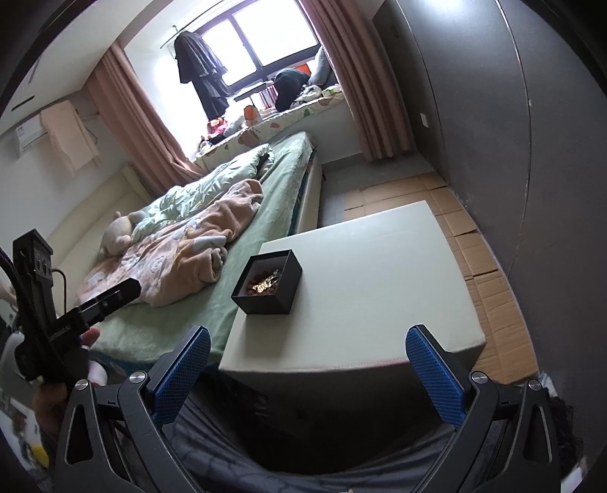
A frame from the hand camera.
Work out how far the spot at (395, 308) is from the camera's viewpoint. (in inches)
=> 13.2
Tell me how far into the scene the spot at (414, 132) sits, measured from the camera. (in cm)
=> 149.7
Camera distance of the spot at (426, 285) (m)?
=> 0.335
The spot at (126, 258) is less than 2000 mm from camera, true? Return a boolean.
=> true
